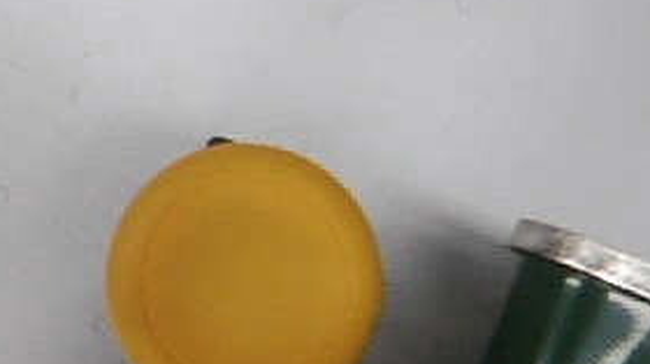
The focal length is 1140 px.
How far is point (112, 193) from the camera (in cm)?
22.9
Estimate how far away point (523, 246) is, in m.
0.17
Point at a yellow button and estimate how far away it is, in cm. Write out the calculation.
Position in the image: (247, 263)
Edge pixels: (107, 281), (384, 281)
Span in the image = 384 - 107 = 277 px
Physical span ≈ 3.8 cm
Depth = focal length · physical span / span in the image = 1140 · 3.8 / 277 = 15.6 cm
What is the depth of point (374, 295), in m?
0.16
